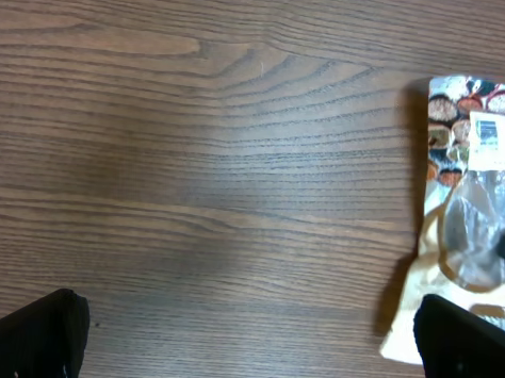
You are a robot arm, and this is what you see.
Relative to the hand, does the white sticker at (502, 141) fall on the left or right?
(a) right
(b) left
a
Still short of the white sticker at (502, 141) after the jaws advance 100mm straight ahead?
(a) No
(b) Yes
b
